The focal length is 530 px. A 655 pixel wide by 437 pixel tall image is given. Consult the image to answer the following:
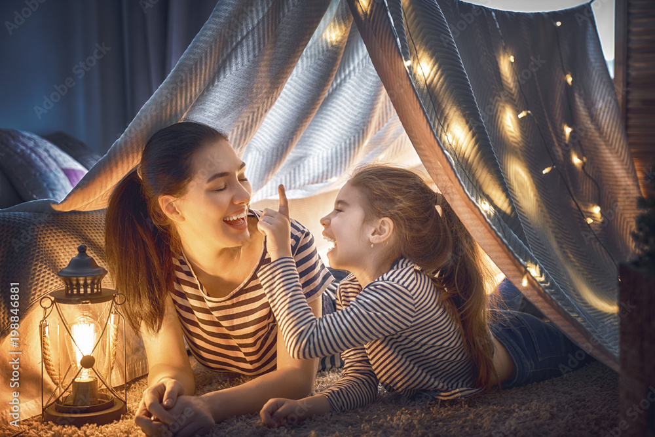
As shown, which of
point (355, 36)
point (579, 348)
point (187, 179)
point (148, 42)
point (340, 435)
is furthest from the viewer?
point (148, 42)

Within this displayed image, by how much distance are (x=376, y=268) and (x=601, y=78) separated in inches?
55.9

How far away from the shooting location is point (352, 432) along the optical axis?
1.01 m

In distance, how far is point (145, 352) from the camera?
4.75 feet

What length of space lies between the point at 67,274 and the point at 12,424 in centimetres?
35

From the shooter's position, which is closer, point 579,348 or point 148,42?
point 579,348

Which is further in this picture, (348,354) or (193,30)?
(193,30)

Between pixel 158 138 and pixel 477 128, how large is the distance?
27.0 inches

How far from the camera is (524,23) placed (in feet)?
6.08

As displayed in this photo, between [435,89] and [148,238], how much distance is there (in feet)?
2.44

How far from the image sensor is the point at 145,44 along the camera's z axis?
9.43ft

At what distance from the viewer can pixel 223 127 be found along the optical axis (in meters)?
1.34

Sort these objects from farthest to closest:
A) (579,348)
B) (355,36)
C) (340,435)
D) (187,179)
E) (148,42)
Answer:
(148,42), (355,36), (579,348), (187,179), (340,435)

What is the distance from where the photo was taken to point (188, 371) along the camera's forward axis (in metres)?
1.23

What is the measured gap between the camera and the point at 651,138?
6.95 feet

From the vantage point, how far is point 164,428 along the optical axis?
996 mm

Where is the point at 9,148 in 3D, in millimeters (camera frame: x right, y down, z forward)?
(-1239, -273, 2080)

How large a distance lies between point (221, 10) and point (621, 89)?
69.1 inches

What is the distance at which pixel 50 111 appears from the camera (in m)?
2.57

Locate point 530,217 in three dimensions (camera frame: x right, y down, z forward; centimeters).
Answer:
(50, 0, 131)

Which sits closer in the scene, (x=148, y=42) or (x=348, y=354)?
(x=348, y=354)

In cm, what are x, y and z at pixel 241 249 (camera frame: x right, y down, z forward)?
(-21, 7, 129)

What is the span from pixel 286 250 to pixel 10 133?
164 centimetres
